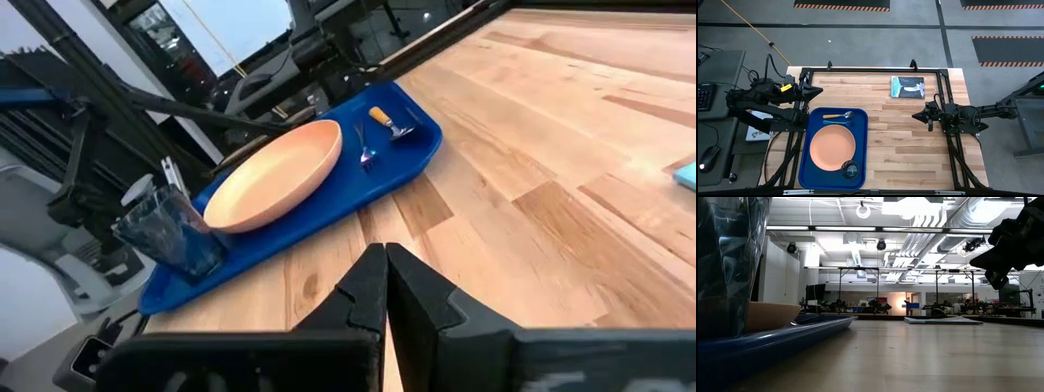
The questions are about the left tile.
Question: What's the distance to the thin teal-blue fork located at x=365, y=148 from the camera position? [mm]
Answer: 516 mm

Question: what is distance between the thin teal-blue fork located at x=365, y=148 and the surface at x=502, y=196
[mm]
Answer: 248 mm

Question: The surface at x=502, y=196 and the surface at x=554, y=46: which one is nearer to the camera?
Answer: The surface at x=502, y=196

Question: From the camera, how far is the surface at x=325, y=223? [mm]
Answer: 396 mm

Question: How far is the surface at x=139, y=307 from where the picture was taken? [mm]
Answer: 447 mm

Question: The surface at x=358, y=116 is how far from the camera? [mm]
Answer: 632 mm

